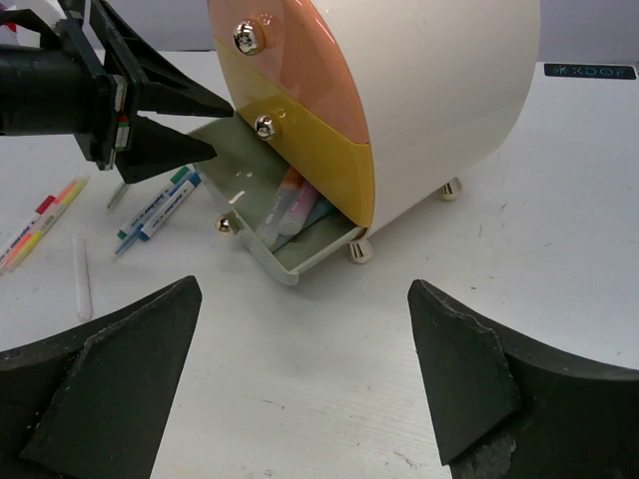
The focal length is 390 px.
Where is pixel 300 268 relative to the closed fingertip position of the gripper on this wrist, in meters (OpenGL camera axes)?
(-0.008, -0.001, -0.141)

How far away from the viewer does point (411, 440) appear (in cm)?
29.6

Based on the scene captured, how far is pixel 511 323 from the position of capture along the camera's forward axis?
340 millimetres

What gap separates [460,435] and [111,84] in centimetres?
27.2

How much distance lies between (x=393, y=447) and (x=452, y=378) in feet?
0.735

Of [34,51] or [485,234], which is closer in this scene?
[34,51]

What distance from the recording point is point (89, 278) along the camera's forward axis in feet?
1.408

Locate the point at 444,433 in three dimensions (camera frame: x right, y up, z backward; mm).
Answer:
(36, -54, -111)

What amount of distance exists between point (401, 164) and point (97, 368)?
9.19 inches

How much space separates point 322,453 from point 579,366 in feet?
0.886

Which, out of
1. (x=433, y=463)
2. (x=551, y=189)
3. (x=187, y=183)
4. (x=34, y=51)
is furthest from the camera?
(x=187, y=183)

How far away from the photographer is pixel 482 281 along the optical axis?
36.7 centimetres

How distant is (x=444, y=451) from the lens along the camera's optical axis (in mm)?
111

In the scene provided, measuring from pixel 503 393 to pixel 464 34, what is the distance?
242 millimetres

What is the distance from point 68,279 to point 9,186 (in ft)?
0.751

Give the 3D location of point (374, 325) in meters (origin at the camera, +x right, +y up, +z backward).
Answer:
(0.050, -0.073, -0.355)

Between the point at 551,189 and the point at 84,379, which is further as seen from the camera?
the point at 551,189

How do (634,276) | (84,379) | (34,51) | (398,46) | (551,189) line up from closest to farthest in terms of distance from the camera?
(84,379) → (398,46) → (34,51) → (634,276) → (551,189)

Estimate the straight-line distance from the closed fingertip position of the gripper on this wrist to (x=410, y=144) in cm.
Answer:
15.9

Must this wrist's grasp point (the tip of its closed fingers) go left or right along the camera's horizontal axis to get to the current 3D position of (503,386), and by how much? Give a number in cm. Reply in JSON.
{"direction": "right", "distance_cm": 4.3}

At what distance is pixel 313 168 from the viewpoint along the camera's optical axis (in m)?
0.316

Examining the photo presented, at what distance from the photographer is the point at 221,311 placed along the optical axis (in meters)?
0.384

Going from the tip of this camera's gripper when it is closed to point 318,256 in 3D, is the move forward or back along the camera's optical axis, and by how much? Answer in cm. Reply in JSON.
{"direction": "forward", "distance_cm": 14.6}

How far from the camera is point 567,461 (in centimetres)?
6.2

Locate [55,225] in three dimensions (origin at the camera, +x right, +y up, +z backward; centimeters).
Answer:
(-33.2, 2.6, -48.6)

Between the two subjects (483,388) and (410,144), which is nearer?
(483,388)

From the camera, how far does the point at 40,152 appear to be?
0.582m
